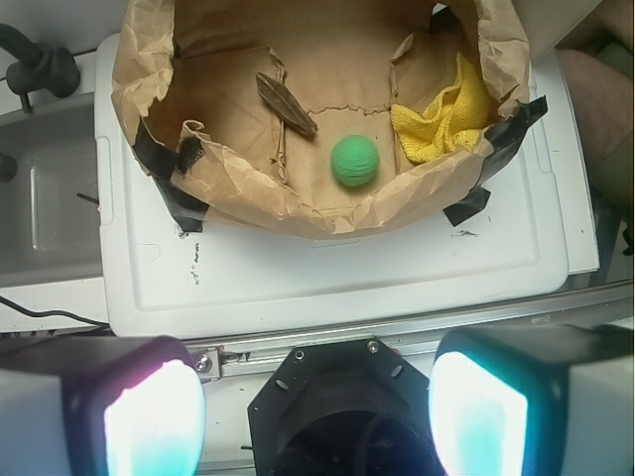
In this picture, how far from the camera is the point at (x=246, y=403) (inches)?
11.1
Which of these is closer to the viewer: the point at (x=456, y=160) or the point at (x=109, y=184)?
point at (x=456, y=160)
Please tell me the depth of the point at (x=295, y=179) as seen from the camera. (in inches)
11.2
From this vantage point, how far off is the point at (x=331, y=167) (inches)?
11.1
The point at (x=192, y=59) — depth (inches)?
11.3
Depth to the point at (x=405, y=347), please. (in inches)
10.8
